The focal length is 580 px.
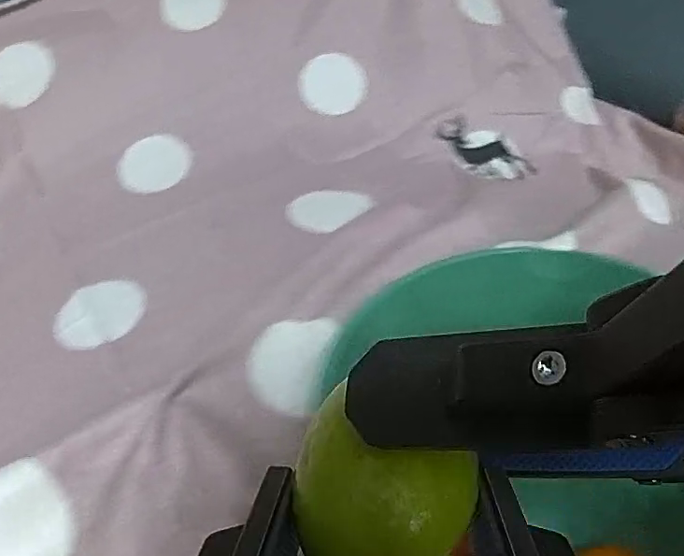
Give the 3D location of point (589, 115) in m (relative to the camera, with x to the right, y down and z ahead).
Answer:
(0.289, -0.199, 0.622)

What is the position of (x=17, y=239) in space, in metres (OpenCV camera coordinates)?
(-0.280, -0.038, 0.439)

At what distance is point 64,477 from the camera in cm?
24.6

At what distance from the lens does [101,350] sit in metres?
0.346

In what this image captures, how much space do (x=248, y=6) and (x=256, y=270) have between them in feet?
1.108

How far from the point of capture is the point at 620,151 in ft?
1.966

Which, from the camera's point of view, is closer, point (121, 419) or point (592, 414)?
point (592, 414)

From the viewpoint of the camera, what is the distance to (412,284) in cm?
27.2

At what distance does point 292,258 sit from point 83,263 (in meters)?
0.168

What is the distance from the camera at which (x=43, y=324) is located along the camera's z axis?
1.208 feet

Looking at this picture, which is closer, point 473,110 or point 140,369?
point 140,369

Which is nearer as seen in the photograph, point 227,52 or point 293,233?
point 293,233

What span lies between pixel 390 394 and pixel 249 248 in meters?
0.351

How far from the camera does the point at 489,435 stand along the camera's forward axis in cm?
8.1

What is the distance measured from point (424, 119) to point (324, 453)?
1.727ft

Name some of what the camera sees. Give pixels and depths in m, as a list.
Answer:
- big green fruit [385,519]: 0.097 m
- pink cloth [114,276]: 0.409 m

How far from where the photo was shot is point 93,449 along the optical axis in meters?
0.256

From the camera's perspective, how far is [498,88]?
1.933 ft
